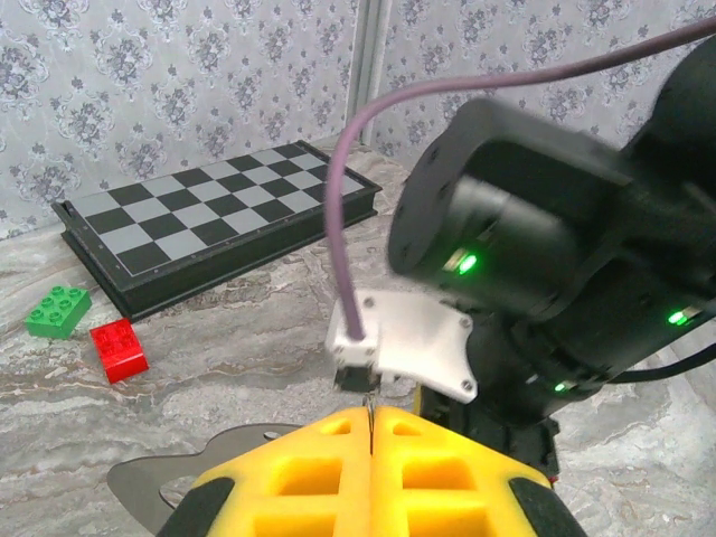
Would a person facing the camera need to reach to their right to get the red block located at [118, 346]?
yes
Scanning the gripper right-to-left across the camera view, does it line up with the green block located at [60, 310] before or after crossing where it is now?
after
